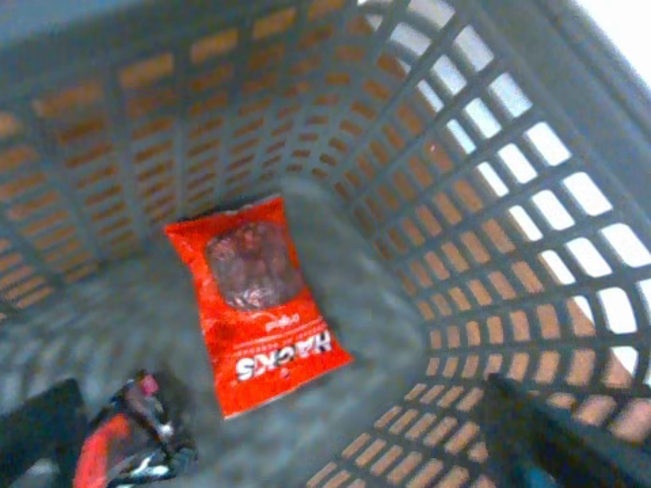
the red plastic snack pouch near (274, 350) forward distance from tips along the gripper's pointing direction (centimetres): 21.4
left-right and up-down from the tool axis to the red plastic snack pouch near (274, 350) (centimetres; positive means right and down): -0.8, 16.3
